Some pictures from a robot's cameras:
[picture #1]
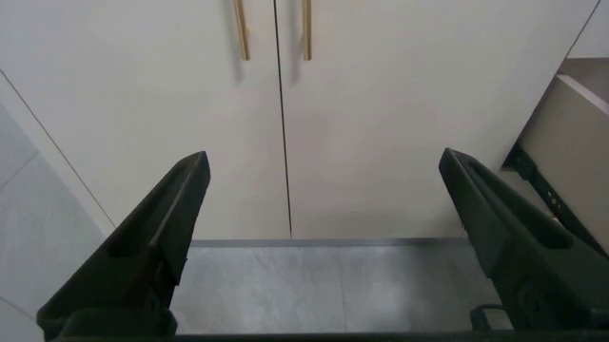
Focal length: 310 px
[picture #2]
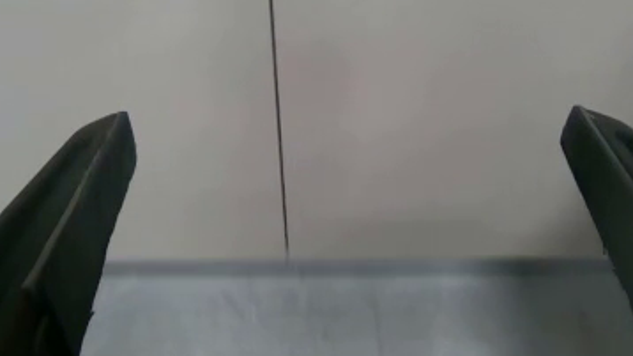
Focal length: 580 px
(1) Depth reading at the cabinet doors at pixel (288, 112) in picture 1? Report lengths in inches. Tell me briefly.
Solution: I'd say 19.9 inches.
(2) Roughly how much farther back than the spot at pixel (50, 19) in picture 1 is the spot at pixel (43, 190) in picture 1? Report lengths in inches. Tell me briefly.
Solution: The gap is 6.5 inches.
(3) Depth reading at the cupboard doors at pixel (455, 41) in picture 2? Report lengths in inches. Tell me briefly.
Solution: Somewhere near 21.3 inches.
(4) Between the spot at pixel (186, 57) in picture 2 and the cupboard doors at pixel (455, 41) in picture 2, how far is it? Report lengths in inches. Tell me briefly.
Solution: I'd say 10.0 inches.
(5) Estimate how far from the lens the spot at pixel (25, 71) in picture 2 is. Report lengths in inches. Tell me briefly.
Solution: Roughly 21.6 inches.
